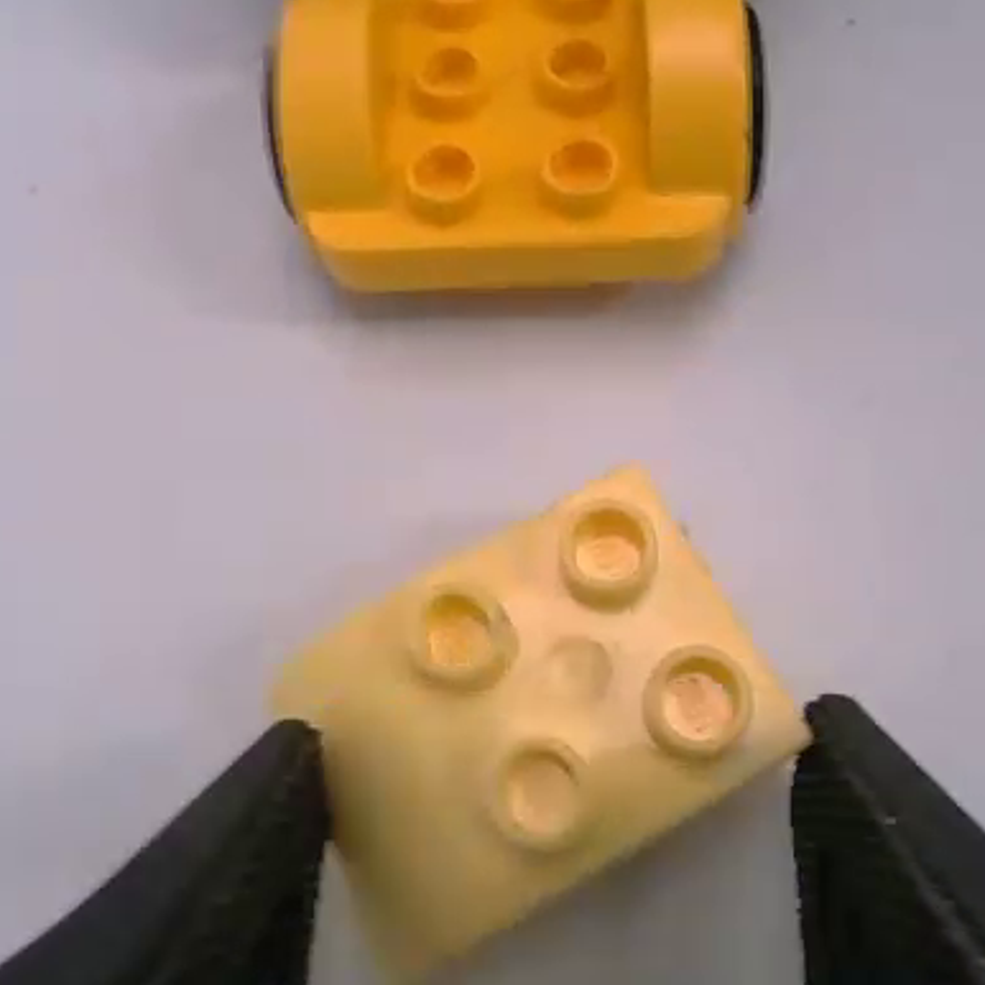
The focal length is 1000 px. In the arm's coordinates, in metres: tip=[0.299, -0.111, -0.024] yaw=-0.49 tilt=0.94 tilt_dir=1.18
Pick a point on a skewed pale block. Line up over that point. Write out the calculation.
Skewed pale block: at (572, 672)
Where the gripper would land: (534, 769)
Gap right in the picture ~ 0.005 m
Gap up in the picture ~ 0.008 m
Picture right, in the arm's axes = (cos(yaw), sin(yaw)) = (cos(-0.49), sin(-0.49)) = (0.882, -0.471)
Picture up, in the arm's axes = (-sin(yaw), cos(yaw)) = (0.471, 0.882)
Move = gap right * picture right + gap up * picture up = 0.005 * (0.882, -0.471) + 0.008 * (0.471, 0.882) = (0.008, 0.005) m
Goal = tip + move = (0.299, -0.111) + (0.008, 0.005) = (0.307, -0.106) m
Length of the move = sqrt(0.008**2 + 0.005**2) = 0.009 m
Lined up already (within 0.02 m)? 0.009 < 0.02, so yes
